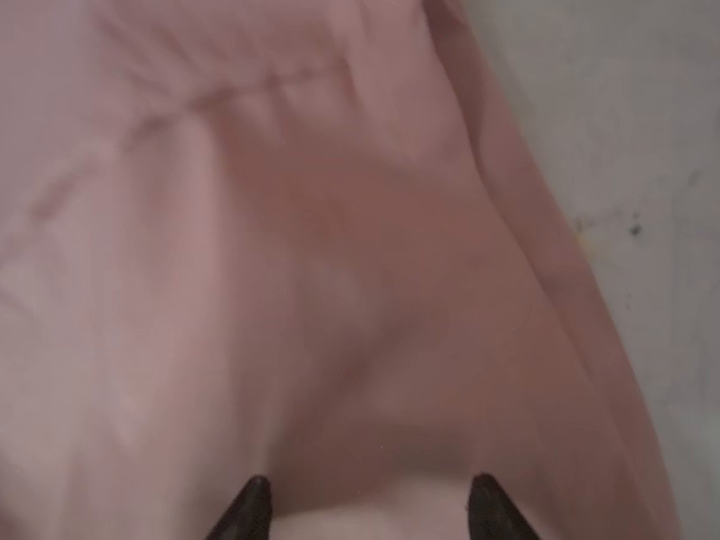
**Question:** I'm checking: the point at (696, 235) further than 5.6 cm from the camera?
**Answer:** yes

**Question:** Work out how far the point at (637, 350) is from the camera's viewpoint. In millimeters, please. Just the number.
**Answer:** 113

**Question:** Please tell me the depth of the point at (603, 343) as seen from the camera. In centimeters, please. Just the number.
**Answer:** 11.3

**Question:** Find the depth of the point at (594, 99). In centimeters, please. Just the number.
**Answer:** 11.3

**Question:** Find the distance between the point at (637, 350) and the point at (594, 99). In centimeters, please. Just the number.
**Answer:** 6.8

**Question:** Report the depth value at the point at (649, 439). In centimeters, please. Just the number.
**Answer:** 11.2

